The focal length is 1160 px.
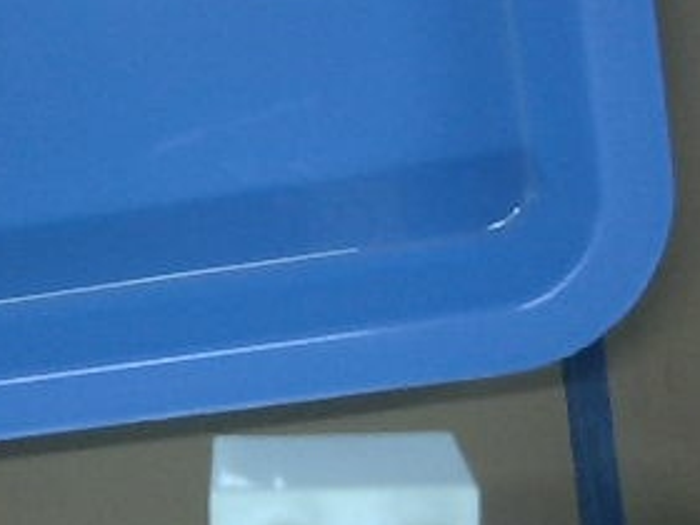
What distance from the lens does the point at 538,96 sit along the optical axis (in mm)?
256

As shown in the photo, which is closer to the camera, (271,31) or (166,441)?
(271,31)

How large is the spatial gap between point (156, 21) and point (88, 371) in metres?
0.081

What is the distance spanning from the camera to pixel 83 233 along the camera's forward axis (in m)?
0.272

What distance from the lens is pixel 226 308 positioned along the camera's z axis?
263 mm

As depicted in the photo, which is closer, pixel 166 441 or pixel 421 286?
pixel 421 286

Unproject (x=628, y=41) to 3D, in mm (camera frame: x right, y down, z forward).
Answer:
(55, -44, 233)

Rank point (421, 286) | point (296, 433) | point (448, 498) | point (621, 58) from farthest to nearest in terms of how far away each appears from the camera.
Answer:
point (296, 433) > point (421, 286) > point (621, 58) > point (448, 498)

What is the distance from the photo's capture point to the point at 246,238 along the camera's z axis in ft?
0.890

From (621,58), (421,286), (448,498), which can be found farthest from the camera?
(421,286)

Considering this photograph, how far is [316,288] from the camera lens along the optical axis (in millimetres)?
265

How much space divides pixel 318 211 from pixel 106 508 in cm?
9.2

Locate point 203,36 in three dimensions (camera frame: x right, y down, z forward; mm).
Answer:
(-33, -52, 262)

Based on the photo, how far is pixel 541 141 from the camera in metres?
0.261

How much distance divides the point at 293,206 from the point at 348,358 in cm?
4.2

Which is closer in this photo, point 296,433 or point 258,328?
point 258,328

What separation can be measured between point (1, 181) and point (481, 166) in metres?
0.112

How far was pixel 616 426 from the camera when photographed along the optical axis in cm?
27.9

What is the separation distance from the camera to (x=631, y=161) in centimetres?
23.7

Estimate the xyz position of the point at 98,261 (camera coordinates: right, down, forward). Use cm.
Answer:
(-6.0, 0.0, 27.3)

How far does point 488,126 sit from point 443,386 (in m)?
0.062

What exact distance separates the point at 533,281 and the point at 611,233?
1.9 centimetres

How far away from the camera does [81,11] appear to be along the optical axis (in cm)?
26.1
